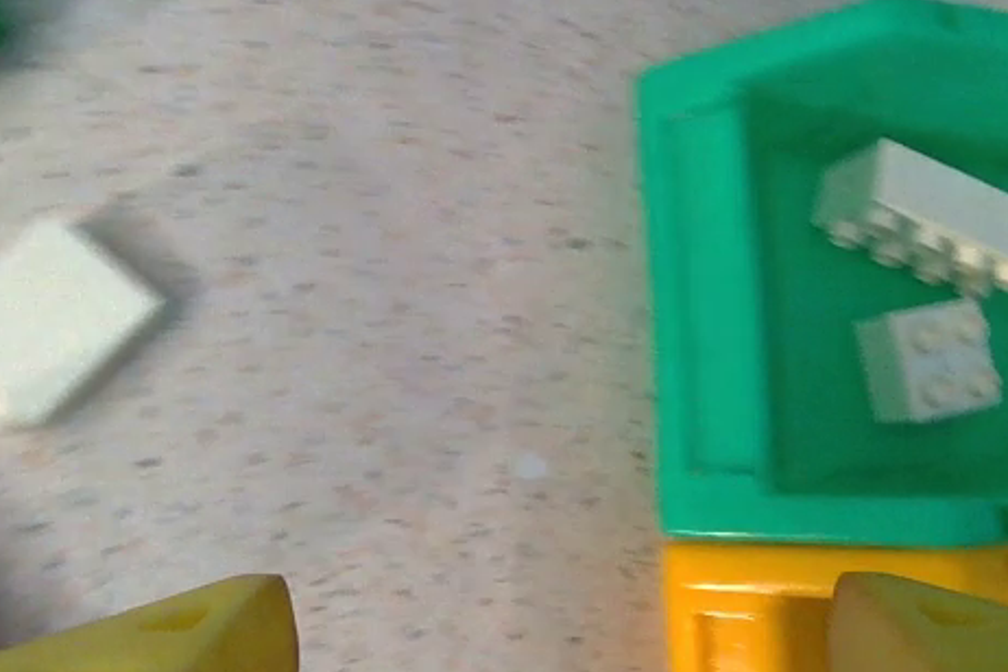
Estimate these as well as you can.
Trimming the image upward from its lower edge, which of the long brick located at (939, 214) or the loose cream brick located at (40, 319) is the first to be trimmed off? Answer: The loose cream brick
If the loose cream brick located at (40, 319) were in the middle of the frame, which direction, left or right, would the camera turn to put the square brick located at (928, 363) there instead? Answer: Right
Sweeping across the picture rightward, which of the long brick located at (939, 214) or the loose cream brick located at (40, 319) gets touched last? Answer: The long brick
